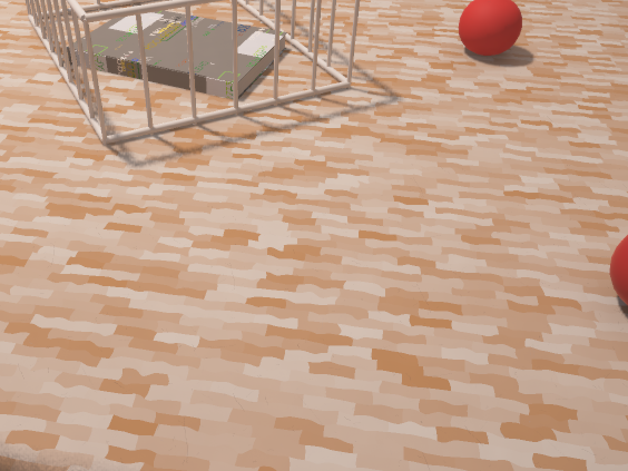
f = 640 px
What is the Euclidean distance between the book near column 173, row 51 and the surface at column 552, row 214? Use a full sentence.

Taking depth into account, the book near column 173, row 51 and the surface at column 552, row 214 are 473 mm apart.

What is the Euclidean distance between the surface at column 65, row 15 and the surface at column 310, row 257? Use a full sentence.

Taking depth into account, the surface at column 65, row 15 and the surface at column 310, row 257 are 365 mm apart.

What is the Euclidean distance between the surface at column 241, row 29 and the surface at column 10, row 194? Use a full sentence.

Taking depth into account, the surface at column 241, row 29 and the surface at column 10, row 194 are 398 mm apart.

